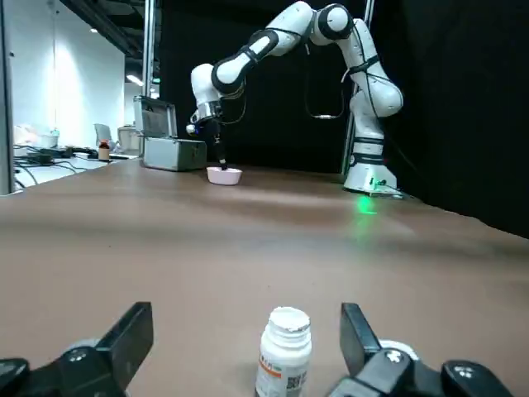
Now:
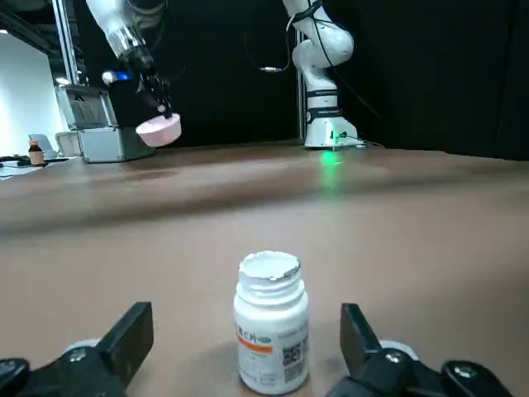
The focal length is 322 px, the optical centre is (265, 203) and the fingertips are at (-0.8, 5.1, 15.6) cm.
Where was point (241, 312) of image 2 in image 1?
[265, 346]
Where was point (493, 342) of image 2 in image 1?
out of view
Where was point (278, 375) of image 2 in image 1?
[282, 394]
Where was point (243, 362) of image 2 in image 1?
[260, 380]
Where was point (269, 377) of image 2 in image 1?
[275, 394]
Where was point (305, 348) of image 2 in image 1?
[303, 380]
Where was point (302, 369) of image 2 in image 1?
[298, 393]
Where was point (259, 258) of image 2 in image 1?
[284, 311]
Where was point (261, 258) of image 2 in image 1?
[285, 312]
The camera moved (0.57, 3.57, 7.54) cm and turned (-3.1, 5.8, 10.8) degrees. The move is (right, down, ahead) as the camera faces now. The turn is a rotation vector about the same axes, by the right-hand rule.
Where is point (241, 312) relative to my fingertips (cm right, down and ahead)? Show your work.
In image 1: (265, 346)
Lens distortion: small
Corrected for the turn = (265, 346) rotated by (3.1, -5.8, -10.8) degrees = (258, 326)
Parallax in x = 258 - 241 = 17 px
Pixels from centre = 258 - 265 = -7 px
Depth = (focal length × move right - pixels from centre × move ahead) / parallax = (322 × 0.57 - (-7) × 7.54) / 17 = (183.54 - (-52.78)) / 17 = 236.32 / 17 = 13.9 cm
Right of the camera = (x - centre x) × depth / focal length = (241 - 265) × 13.9 / 322 = -1.0 cm
Down from the camera = (y - centre y) × depth / focal length = (312 - 203) × 13.9 / 322 = 4.7 cm
From the fingertips = (right, down, depth) - fingertips = (-1.0, 4.7, 13.9) - (-0.8, 5.1, 15.6) = (-0.2, -0.4, -1.7) cm
Between the fingers? yes
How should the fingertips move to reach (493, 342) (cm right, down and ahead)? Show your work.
In image 1: out of view, so can't triangulate
Estimated depth ≈ 16.2 cm
Right of the camera ≈ 11.6 cm
Down from the camera ≈ 7.1 cm
From the fingertips = (right, down, depth) - fingertips = (11.6, 7.1, 16.2) - (-0.8, 5.1, 15.6) = (12.4, 2.0, 0.6) cm
Between the fingers? no
